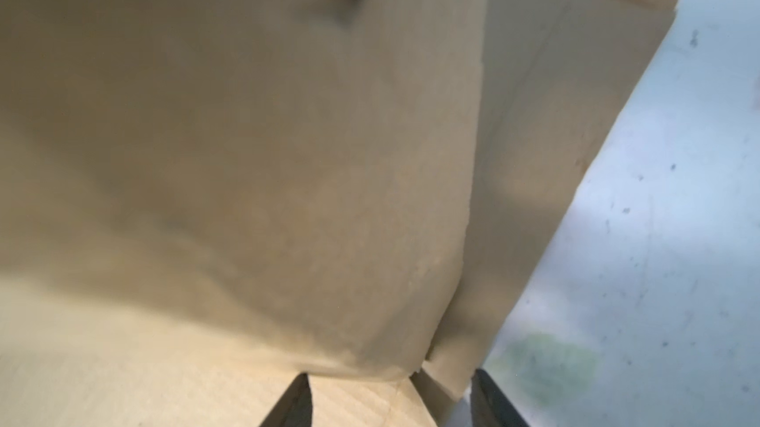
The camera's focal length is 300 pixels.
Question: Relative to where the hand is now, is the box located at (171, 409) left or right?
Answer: left

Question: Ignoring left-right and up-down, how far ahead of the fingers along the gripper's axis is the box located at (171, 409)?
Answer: 54 millimeters

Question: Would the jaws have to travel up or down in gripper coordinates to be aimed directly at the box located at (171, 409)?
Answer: down

